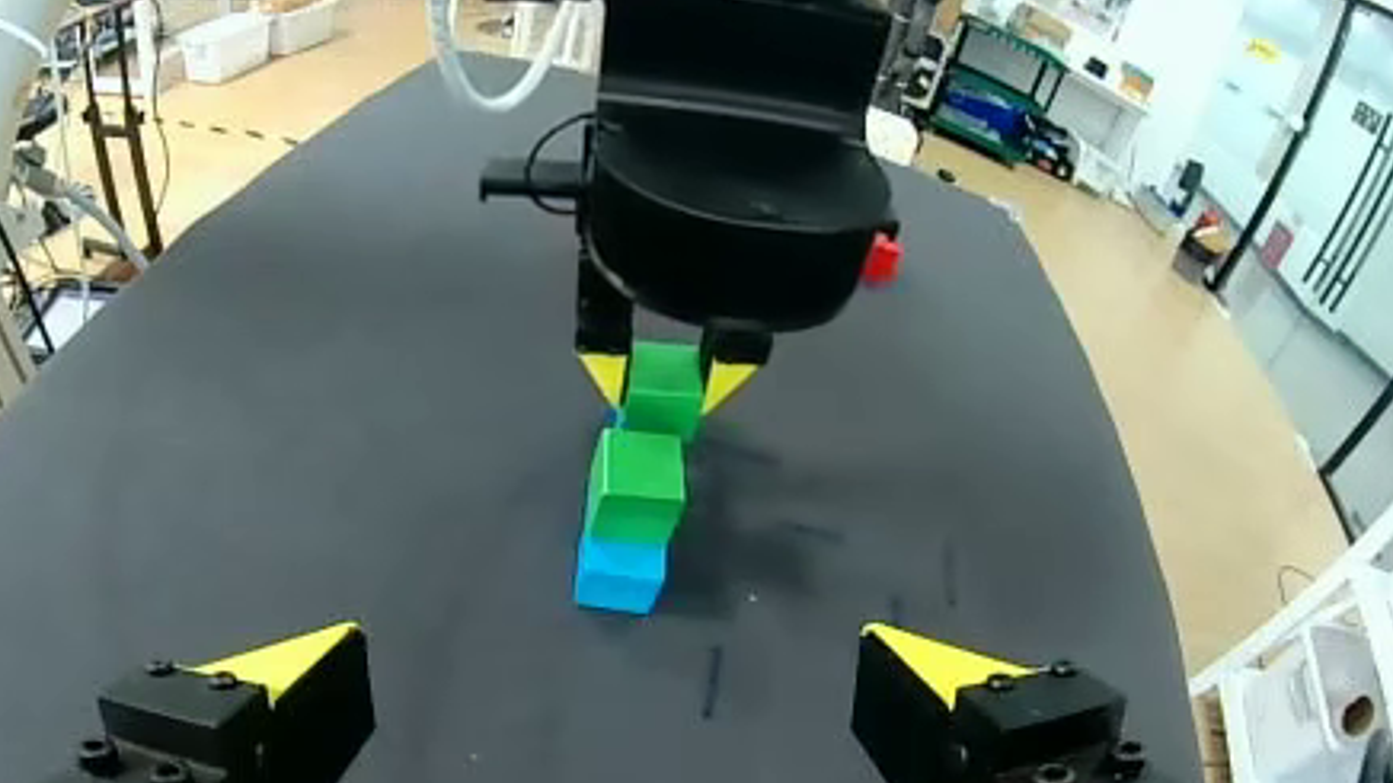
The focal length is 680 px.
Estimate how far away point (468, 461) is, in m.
0.297
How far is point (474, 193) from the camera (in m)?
0.463
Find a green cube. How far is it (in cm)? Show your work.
Location: (640, 471)
Opposite edges: (632, 541), (643, 433)
Size in pixels = sqrt((643 - 632)^2 + (541 - 433)^2) = 109 px
Actual size: about 3.9 cm
Distance = focal length * actual size / size in pixels = 680 * 3.9 / 109 = 24.3 cm
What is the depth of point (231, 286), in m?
0.348
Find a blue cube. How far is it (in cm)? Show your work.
Location: (621, 580)
Opposite edges: (579, 571), (662, 581)
Size in pixels = sqrt((662 - 579)^2 + (581 - 571)^2) = 84 px
Actual size: about 3.0 cm
Distance = focal length * actual size / size in pixels = 680 * 3.0 / 84 = 24.3 cm
